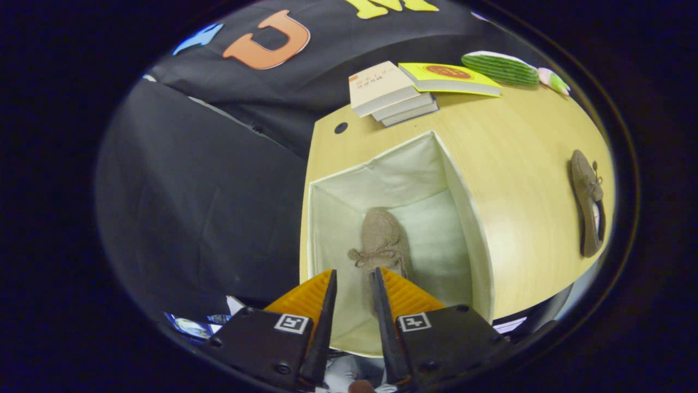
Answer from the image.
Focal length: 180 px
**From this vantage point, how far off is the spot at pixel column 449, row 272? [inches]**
10.0 inches

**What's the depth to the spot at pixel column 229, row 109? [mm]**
599 millimeters

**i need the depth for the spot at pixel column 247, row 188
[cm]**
72.1 centimeters

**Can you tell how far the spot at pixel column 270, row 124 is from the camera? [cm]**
74.9 centimeters

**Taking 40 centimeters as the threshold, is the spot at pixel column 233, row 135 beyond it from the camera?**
yes

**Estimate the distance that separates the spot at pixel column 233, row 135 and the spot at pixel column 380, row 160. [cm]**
79.2 centimeters

